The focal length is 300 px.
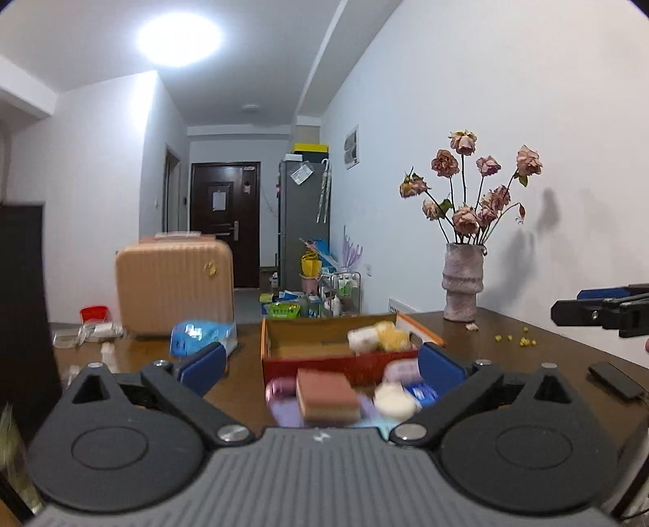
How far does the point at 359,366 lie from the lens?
48.3 cm

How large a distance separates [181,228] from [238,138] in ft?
5.769

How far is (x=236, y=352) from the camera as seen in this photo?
638 mm

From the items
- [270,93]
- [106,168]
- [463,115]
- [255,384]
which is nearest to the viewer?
[255,384]

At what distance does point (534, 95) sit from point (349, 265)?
2.127 meters

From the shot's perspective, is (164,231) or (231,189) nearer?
(164,231)

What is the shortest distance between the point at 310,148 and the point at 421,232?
7.511 feet

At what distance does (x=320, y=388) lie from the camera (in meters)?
0.365

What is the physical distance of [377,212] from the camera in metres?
2.082

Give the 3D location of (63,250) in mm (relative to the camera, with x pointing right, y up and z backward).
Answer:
(-2670, 200, -2250)

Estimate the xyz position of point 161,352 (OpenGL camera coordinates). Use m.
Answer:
(-0.368, -0.186, -0.602)

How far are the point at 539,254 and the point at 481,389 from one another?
3.063 feet

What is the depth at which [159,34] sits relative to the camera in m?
1.699

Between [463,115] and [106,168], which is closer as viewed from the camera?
[463,115]

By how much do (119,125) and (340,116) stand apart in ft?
7.516

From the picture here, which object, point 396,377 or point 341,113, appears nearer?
point 396,377

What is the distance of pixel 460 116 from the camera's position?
1078 mm

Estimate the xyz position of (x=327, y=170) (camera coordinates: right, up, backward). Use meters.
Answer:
(0.050, 1.127, -3.289)

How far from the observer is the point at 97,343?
0.593 meters

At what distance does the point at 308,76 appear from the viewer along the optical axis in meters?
2.891

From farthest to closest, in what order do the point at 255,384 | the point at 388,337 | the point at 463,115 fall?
1. the point at 463,115
2. the point at 388,337
3. the point at 255,384

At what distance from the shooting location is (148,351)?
59.6 cm

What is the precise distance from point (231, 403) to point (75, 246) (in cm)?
303.1
